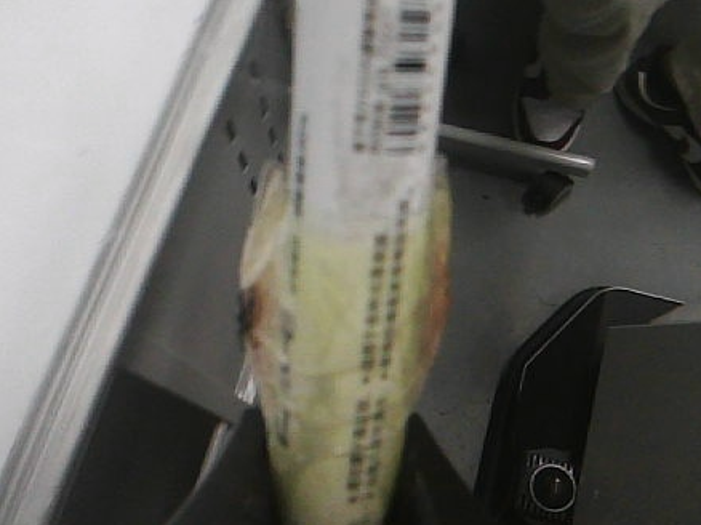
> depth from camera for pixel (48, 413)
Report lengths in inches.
9.1
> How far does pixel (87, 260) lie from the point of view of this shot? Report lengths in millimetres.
236
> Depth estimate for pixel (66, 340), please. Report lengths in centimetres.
23.4
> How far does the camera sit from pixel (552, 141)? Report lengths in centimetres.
107.5
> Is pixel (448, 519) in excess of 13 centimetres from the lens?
no
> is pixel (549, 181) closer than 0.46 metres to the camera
no
